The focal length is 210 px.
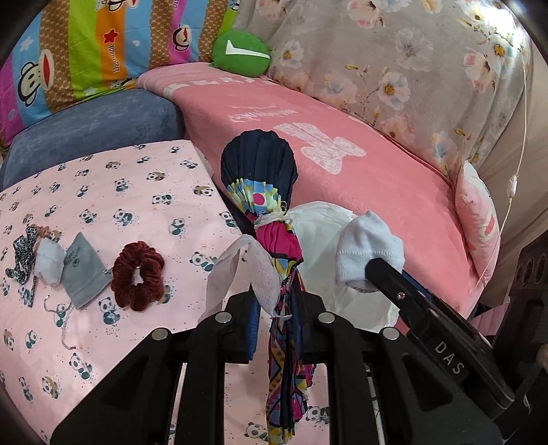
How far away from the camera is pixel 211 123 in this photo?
0.535 meters

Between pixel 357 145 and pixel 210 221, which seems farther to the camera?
pixel 357 145

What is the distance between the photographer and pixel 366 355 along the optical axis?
0.205ft

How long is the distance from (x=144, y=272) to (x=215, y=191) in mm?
202

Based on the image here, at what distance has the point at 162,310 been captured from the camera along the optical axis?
20.6cm

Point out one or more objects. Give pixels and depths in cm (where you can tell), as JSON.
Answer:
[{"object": "dark red velvet scrunchie", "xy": [139, 276], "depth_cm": 22.1}, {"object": "white cotton wad", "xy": [50, 262]}, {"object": "pink panda-print sheet", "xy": [103, 191], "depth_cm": 28.1}, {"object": "leopard-print ribbon", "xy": [22, 253]}, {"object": "flat grey drawstring pouch", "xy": [82, 270]}]

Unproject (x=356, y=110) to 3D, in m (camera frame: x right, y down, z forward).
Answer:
(0.404, -0.553, 0.879)

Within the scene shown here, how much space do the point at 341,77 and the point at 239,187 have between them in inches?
40.03

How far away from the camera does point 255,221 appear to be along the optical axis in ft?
0.418

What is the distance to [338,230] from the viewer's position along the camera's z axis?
41.5 centimetres

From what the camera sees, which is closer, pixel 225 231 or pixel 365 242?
pixel 365 242

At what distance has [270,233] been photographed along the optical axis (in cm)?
12.2

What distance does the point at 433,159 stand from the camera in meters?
0.739

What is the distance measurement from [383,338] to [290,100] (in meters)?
0.921

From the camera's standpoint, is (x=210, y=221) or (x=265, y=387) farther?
(x=210, y=221)

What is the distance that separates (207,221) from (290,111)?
0.554 meters

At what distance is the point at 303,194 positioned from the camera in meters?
0.452

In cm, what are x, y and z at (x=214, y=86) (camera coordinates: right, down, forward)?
(-23.3, -52.8, 67.2)
